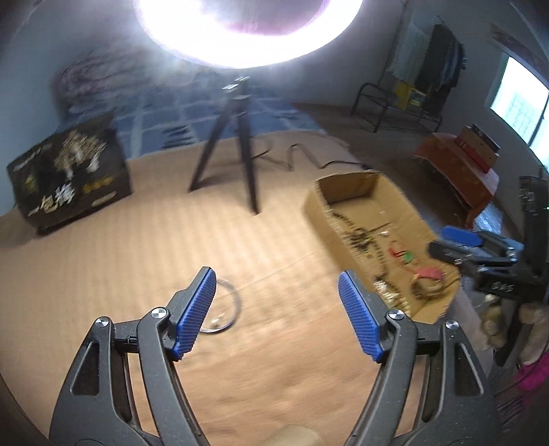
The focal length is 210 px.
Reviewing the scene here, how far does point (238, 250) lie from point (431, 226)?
42.48 inches

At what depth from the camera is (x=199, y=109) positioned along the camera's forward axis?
0.592 metres

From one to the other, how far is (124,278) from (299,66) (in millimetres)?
1772

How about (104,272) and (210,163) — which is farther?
(210,163)

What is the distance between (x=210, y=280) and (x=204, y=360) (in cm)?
15.0

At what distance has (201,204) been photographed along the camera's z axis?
32.4cm

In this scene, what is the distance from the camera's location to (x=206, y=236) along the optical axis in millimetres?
287

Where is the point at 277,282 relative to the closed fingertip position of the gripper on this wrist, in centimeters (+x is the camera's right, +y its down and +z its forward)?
(0.3, 5.0, 13.1)

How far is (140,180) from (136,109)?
454 millimetres

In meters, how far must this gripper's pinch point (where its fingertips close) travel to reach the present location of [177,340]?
0.077

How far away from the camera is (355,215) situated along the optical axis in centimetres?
35.3

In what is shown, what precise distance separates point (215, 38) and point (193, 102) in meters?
0.549

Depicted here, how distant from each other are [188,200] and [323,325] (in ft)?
0.895

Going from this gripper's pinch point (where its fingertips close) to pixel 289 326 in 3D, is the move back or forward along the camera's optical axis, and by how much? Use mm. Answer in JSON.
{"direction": "forward", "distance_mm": 95}

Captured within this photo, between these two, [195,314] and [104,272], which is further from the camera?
[104,272]

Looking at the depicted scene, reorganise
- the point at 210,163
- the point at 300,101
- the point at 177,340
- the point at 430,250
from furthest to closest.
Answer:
the point at 300,101 > the point at 210,163 > the point at 430,250 > the point at 177,340

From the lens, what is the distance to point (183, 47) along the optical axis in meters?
0.160

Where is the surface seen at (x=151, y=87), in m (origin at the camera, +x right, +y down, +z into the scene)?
(-0.545, -0.567, 0.685)

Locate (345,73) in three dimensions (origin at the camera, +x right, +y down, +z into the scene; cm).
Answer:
(64.8, -132.4, 155.0)

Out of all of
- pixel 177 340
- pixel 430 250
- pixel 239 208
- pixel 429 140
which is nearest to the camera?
pixel 177 340

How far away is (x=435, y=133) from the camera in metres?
1.158

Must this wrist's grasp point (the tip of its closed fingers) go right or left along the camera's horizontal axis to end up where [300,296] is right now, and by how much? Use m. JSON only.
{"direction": "right", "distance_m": 0.032}

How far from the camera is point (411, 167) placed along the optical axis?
1286 mm

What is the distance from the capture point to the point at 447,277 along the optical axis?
25.3 centimetres

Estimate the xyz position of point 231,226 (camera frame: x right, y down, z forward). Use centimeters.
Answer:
(-6.4, 1.5, 30.7)

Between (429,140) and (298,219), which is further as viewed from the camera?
(429,140)

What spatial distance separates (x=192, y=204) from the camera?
0.321 metres
